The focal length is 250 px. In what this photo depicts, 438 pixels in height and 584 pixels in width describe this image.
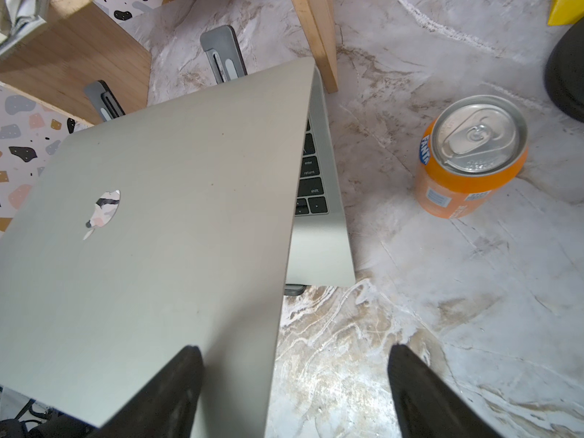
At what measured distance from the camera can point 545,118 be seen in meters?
0.240

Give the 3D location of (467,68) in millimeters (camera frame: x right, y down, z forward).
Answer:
(202, -161, 276)

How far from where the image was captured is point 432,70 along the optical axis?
0.291m

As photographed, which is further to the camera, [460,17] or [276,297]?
[460,17]

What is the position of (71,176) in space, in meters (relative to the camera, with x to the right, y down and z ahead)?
(-0.211, -0.038, 0.239)

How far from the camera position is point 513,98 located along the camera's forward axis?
254 mm

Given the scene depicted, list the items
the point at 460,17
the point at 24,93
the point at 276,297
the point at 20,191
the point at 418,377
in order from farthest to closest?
the point at 20,191, the point at 24,93, the point at 460,17, the point at 276,297, the point at 418,377

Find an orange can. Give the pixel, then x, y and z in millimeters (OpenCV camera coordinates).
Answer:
(470, 155), at (120, -40, 161)

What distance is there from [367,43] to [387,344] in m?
0.354

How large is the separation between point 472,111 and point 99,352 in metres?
0.265

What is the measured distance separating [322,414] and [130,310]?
24.8 cm

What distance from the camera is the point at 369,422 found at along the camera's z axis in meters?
0.258

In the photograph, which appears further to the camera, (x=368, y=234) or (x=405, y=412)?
(x=368, y=234)

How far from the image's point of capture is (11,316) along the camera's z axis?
0.179 m

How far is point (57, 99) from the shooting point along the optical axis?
14.29 inches

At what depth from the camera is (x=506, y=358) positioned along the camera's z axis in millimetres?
223

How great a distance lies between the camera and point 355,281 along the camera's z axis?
0.286 meters

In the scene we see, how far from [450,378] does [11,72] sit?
1.994ft
